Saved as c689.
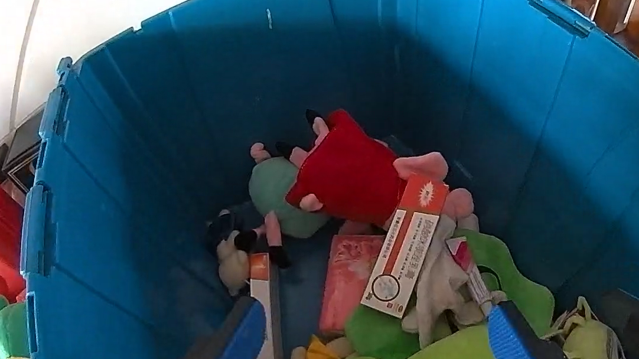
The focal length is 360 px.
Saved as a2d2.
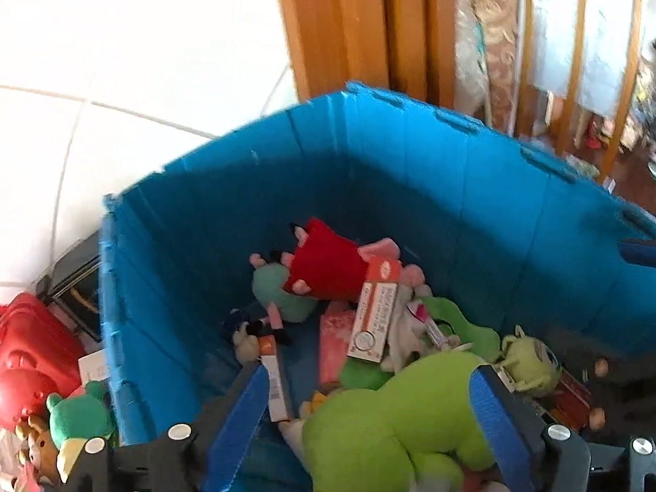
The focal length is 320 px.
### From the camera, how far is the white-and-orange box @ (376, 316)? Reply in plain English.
The camera is separated from the white-and-orange box @ (376, 316) by 15.5 inches.

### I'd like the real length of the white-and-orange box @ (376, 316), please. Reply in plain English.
Based on the photo, the length of the white-and-orange box @ (376, 316) is estimated at 5.2 inches.

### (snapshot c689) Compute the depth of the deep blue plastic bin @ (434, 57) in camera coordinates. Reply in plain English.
The camera is separated from the deep blue plastic bin @ (434, 57) by 15.1 inches.

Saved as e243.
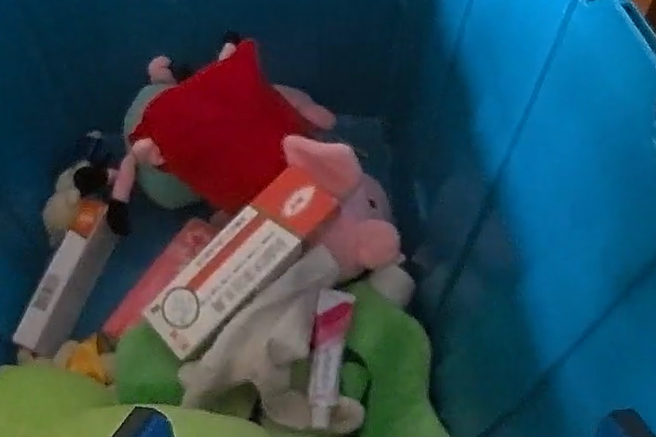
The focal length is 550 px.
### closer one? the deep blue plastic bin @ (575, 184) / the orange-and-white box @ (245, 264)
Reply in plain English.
From the camera's viewpoint, the closer of the deep blue plastic bin @ (575, 184) and the orange-and-white box @ (245, 264) is the deep blue plastic bin.

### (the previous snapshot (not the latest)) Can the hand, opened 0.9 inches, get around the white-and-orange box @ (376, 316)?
Nope.

